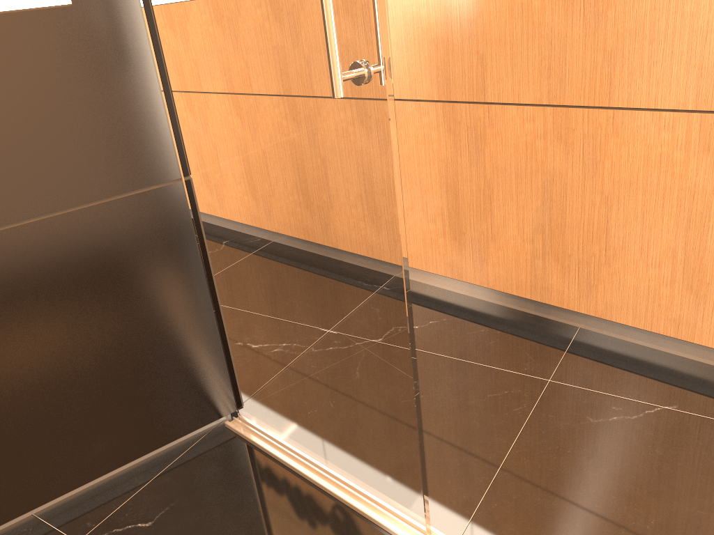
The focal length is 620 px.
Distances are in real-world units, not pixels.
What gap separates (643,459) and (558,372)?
1.65ft

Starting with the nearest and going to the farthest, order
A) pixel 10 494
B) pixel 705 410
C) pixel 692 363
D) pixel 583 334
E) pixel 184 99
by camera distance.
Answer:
pixel 184 99
pixel 10 494
pixel 705 410
pixel 692 363
pixel 583 334

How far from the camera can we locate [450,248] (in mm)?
2874

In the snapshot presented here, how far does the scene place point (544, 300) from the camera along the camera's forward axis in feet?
8.60

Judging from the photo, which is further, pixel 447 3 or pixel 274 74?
pixel 447 3

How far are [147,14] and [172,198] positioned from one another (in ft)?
1.71

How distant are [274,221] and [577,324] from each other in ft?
5.10

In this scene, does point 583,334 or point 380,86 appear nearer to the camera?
point 380,86

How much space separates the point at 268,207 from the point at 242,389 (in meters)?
0.79

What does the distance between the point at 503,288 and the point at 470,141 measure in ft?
2.20

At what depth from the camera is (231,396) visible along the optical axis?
87.8 inches

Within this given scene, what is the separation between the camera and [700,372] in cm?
225

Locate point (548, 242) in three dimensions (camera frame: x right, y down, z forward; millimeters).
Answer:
(774, -100, 2502)

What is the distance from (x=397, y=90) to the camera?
274 cm

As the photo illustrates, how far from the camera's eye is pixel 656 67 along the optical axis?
1983mm

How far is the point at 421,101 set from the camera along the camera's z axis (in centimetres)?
268

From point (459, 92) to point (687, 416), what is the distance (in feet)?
4.81

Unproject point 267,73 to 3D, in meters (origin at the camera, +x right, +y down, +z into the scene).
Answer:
(-0.21, -0.45, 1.44)

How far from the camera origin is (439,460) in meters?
1.99

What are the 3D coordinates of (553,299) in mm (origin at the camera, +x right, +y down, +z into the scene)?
(822, 136, 2588)

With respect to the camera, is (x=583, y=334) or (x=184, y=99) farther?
(x=583, y=334)

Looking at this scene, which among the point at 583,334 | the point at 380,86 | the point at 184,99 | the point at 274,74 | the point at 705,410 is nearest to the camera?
the point at 380,86

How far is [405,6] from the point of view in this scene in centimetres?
255
